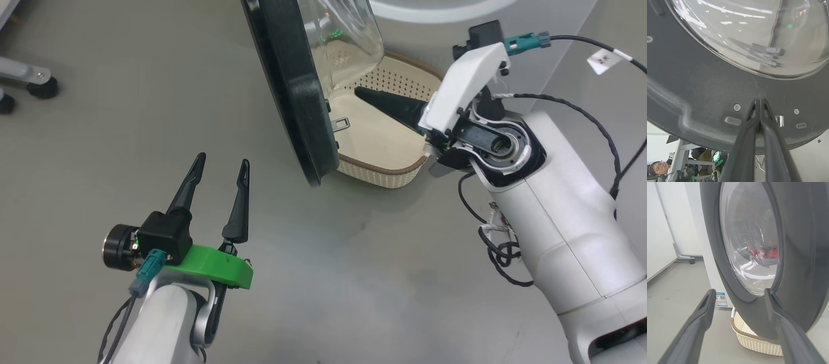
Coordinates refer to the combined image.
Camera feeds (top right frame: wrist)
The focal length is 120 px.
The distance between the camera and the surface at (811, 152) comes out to 57.0 cm.
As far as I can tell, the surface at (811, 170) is 53.2 cm from the camera.
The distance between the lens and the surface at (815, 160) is 52.6 cm.
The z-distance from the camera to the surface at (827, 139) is 50.6 cm.
